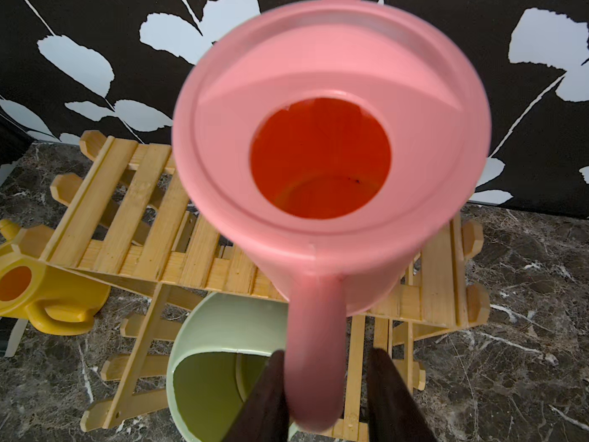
- Seen from the wrist camera, should the robot steer its gripper left or right to approach the yellow can at (34, 287)? Return JSON.
- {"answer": "left"}
- Starting at the middle of the photo, does the path to the shelf rack at (143, 236) head towards or away from the right border? Return JSON.
- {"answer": "away from"}
- If you cropped rows off the top of the photo one at a time, which of the yellow can at (34, 287) or the pale green can at (205, 375) would disappear first? Return JSON.
- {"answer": "the yellow can"}
- In this photo, which edge of the pale green can at (205, 375) faces toward the yellow can at (34, 287): right or left? Return JSON.
- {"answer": "left"}
